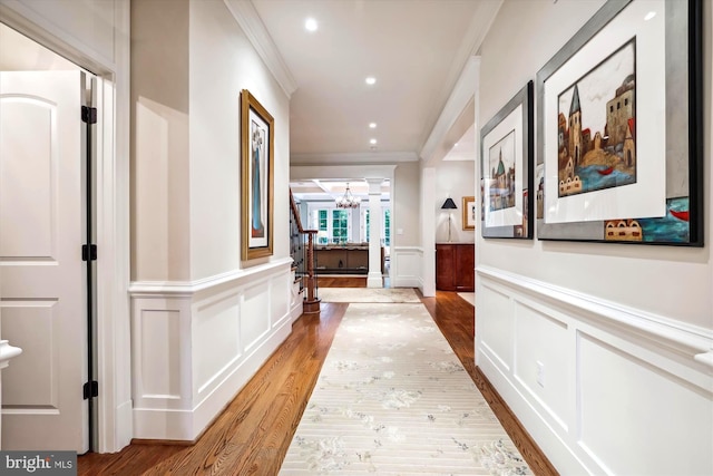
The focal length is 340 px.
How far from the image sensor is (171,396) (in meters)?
1.84

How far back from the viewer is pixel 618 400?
1.19 metres

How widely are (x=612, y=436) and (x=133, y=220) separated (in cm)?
239

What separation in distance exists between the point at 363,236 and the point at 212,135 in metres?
12.3

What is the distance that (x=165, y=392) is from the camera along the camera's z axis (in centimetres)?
184

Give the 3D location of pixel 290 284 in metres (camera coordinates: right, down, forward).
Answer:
(-0.79, 0.55, 3.97)

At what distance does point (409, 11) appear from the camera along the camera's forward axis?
246 cm

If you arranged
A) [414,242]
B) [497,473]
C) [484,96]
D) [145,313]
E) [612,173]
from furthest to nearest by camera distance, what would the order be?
1. [414,242]
2. [484,96]
3. [145,313]
4. [497,473]
5. [612,173]

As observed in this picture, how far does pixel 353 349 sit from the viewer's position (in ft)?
10.8

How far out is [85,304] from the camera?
68.3 inches

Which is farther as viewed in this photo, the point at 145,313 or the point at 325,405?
the point at 325,405

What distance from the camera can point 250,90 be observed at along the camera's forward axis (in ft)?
8.70

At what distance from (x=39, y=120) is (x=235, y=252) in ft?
4.03

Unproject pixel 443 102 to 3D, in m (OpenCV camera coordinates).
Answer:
(1.06, -1.64, 4.05)

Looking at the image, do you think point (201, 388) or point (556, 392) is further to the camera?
point (201, 388)

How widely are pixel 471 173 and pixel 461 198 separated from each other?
1.86 ft

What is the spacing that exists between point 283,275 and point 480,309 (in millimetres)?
1970

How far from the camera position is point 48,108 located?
67.1 inches

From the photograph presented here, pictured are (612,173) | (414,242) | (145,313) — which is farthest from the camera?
(414,242)

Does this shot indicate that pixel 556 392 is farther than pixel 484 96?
No

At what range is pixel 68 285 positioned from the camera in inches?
67.2

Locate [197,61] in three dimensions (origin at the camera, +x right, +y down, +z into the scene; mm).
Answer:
(-907, -1005, 1914)

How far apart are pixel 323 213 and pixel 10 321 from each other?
12.8 metres
